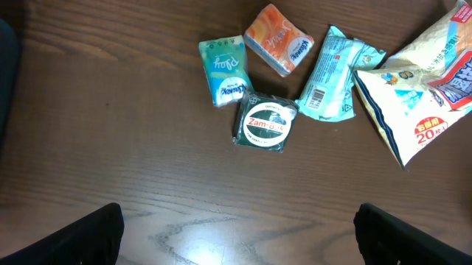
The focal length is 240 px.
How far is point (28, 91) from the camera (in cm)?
27.7
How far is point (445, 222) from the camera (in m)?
0.35
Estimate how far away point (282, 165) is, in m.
0.32
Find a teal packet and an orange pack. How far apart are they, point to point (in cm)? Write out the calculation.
Teal packet: at (348, 55), depth ≈ 29.2 cm
Orange pack: at (274, 37), depth ≈ 28.2 cm
Offset in the image plane ≈ 9.4 cm
Depth offset = 29.2 - 28.2 = 1.0 cm
Straight-line distance = sqrt(offset in the image plane^2 + depth offset^2) = sqrt(9.4^2 + 1.0^2) = 9.5 cm
